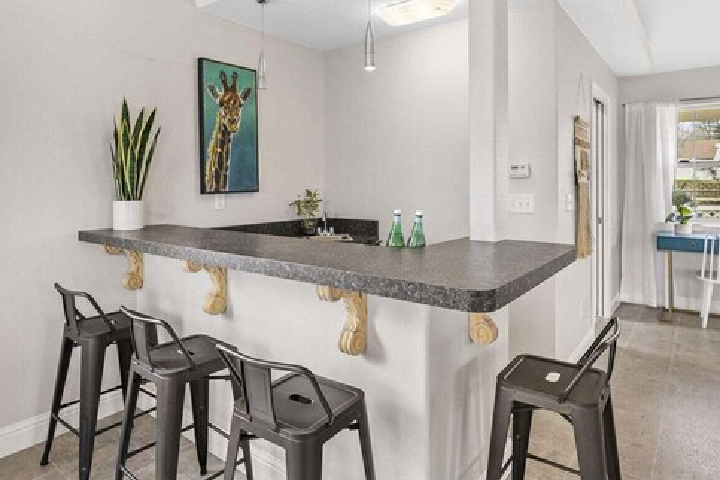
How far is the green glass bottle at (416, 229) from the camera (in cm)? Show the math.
Edge pixels: (416, 210), (420, 247)
Real size ≈ 15.2 cm
Apparent size = √((420 - 416)² + (247 - 210)²) = 37 px
Focal length ≈ 470 px
Depth = focal length · real size / apparent size = 470 · 15.2 / 37 = 193.1 cm
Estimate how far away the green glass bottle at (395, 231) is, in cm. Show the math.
Edge pixels: (395, 209), (395, 248)
Real size ≈ 15.3 cm
Apparent size = 248 - 209 = 39 px
Depth = focal length · real size / apparent size = 470 · 15.3 / 39 = 184.4 cm
